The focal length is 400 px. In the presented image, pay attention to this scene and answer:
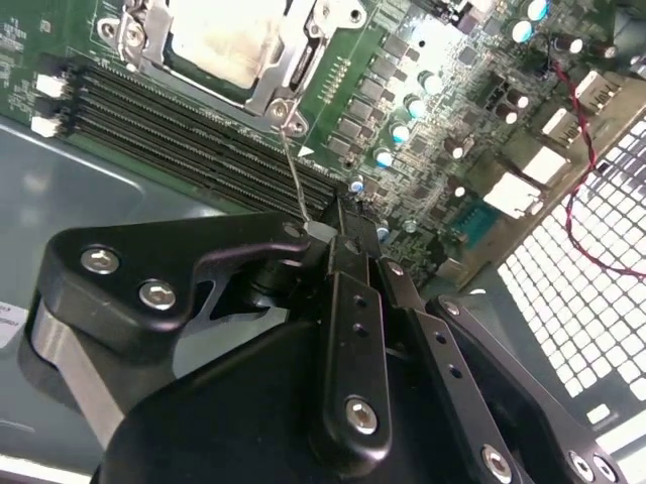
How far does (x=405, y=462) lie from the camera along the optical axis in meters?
0.066

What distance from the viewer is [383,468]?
6.3cm

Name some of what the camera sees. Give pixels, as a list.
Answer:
- thin silver wire locking lever (294, 170)
- red wire (590, 154)

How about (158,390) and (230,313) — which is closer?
(158,390)

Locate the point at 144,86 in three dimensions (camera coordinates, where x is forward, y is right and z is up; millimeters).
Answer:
(188, -83, 73)

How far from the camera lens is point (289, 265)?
10.8 centimetres

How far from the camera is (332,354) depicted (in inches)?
2.85

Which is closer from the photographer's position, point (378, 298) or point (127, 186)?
point (378, 298)

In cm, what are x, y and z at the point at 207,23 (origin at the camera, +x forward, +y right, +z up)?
(16.7, -4.8, 9.1)

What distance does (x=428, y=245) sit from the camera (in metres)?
0.237

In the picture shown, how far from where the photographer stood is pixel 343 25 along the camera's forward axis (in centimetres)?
17.3

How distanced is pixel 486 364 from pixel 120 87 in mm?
192

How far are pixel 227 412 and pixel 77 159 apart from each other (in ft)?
0.625

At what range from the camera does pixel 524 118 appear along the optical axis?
0.195 meters

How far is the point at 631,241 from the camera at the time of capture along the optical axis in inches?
5.60

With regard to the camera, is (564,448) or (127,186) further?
(127,186)

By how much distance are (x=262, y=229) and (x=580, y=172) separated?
0.150 meters

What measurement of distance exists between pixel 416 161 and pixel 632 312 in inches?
4.50
